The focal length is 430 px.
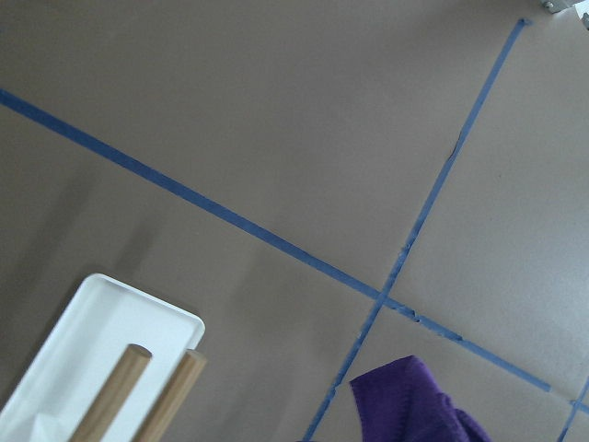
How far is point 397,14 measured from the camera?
0.370 m

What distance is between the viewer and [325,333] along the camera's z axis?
41.5 centimetres

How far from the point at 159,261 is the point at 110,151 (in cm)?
9.0

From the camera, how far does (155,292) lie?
33.8 cm

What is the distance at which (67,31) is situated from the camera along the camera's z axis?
0.276 m

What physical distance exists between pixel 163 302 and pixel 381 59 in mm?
275

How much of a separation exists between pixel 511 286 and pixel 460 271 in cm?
9.0

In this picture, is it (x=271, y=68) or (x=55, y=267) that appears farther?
(x=271, y=68)

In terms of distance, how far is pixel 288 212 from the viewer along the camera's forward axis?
1.211ft

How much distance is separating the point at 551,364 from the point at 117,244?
0.581m

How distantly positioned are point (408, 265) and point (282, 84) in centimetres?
22.1

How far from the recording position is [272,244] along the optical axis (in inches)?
14.59

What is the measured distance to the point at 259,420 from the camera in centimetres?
40.6

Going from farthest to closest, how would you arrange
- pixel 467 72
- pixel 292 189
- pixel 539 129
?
pixel 539 129
pixel 467 72
pixel 292 189

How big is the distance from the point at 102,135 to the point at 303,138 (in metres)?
0.154

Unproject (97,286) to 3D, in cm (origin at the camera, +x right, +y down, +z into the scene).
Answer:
(-14.7, 4.7, 31.8)

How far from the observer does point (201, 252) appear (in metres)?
0.346

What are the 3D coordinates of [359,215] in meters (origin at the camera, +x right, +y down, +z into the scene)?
(0.060, -0.008, 0.400)

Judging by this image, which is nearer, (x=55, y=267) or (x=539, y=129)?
(x=55, y=267)

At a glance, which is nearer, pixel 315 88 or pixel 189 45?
pixel 189 45

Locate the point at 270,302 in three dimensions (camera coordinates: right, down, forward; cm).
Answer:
(-2.2, 7.0, 38.2)

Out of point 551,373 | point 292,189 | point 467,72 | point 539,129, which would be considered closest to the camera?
point 292,189

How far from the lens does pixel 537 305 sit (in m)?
0.541
